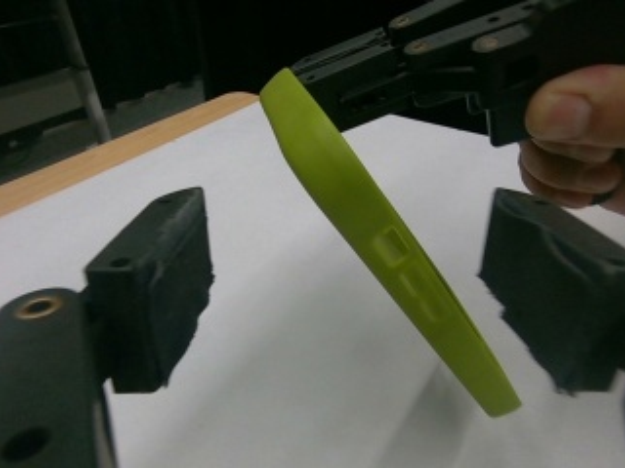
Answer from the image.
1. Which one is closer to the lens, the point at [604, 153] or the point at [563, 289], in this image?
point at [563, 289]
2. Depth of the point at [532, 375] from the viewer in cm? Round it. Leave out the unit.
23
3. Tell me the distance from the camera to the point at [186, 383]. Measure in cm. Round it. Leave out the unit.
23
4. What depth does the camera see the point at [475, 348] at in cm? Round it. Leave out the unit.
13
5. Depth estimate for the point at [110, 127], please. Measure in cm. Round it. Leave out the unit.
204
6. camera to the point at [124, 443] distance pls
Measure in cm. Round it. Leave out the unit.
20
